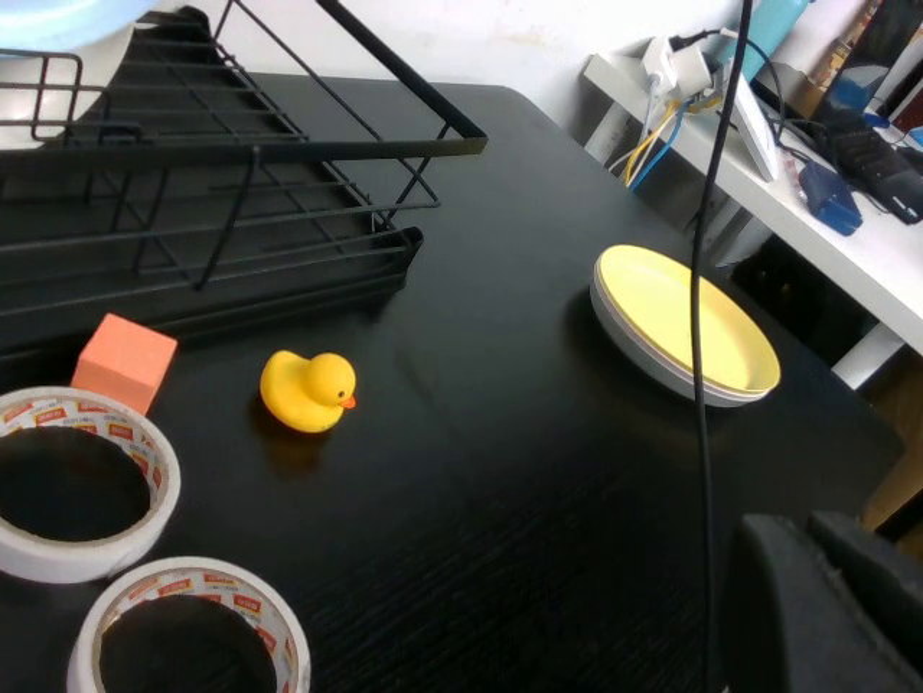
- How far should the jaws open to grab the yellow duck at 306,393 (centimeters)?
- 5.3 centimeters
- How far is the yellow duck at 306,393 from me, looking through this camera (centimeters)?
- 49.4 centimeters
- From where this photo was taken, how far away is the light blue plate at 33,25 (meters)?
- 0.457 meters
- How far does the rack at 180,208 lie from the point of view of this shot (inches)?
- 23.7 inches
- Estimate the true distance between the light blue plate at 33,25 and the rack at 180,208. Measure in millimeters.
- 165 millimeters
